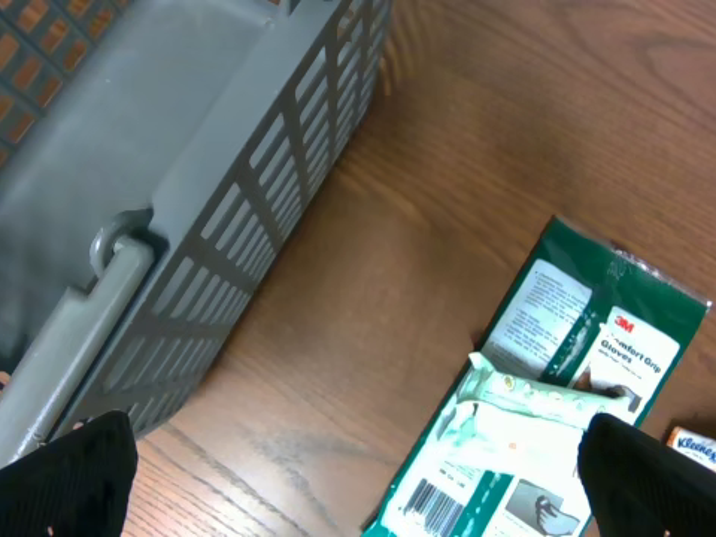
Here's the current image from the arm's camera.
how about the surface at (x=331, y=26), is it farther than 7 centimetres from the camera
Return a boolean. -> true
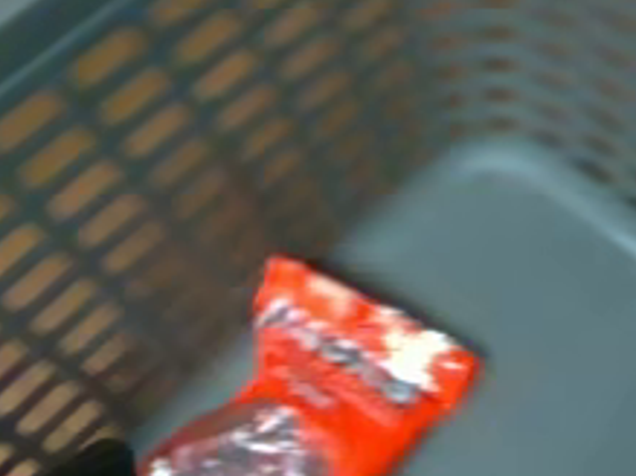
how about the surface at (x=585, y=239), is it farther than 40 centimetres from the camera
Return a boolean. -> true
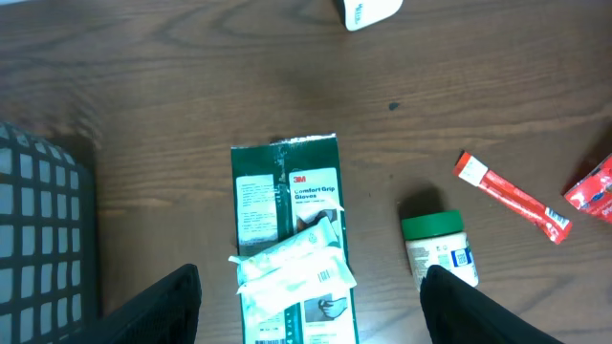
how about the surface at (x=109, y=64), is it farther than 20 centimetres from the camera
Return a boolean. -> true
